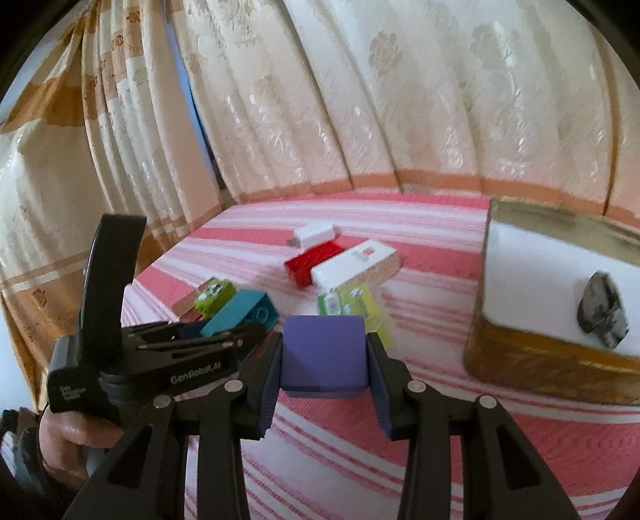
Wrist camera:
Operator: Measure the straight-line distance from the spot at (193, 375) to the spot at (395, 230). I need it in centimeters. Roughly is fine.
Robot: 28 cm
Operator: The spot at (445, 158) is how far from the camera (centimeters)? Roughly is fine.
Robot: 33 cm
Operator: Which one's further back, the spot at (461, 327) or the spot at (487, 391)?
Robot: the spot at (461, 327)
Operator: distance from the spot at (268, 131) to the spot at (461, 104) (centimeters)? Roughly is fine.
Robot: 39 cm
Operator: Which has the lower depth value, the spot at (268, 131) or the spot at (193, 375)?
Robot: the spot at (193, 375)
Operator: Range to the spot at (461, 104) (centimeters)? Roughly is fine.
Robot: 26 cm
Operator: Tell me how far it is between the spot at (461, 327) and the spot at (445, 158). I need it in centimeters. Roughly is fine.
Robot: 30 cm
